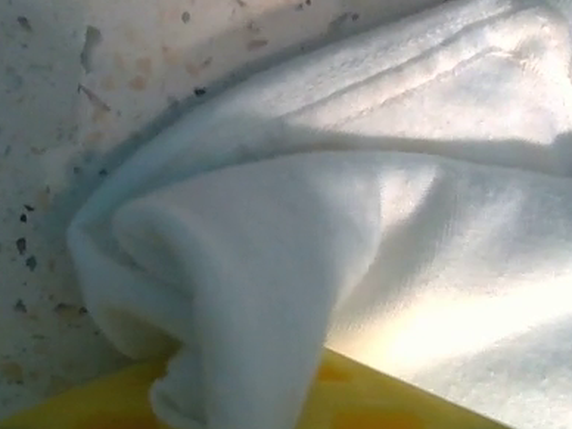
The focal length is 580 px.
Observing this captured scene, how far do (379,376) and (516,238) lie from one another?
4.4 centimetres

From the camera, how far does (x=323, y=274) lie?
0.081 m

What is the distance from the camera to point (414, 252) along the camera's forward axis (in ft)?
0.327

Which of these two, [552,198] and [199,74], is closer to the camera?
[199,74]

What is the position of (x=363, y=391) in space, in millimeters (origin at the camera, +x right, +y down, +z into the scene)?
(10, 22, 76)

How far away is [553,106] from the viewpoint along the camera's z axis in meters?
0.116

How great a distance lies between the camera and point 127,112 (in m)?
0.081

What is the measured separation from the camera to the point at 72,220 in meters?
0.079

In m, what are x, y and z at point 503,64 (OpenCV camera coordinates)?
(0.040, -0.028, 0.107)

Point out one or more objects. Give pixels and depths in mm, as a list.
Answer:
- white t-shirt [431, 211]: 101 mm

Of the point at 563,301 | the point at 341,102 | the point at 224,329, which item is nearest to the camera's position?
the point at 224,329

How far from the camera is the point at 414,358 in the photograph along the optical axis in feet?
0.350

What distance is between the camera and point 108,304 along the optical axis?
80 millimetres

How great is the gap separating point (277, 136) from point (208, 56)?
0.64 inches

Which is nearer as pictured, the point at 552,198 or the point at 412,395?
the point at 412,395

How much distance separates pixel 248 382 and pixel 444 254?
47 millimetres

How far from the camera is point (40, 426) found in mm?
65

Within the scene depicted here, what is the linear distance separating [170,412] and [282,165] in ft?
0.121
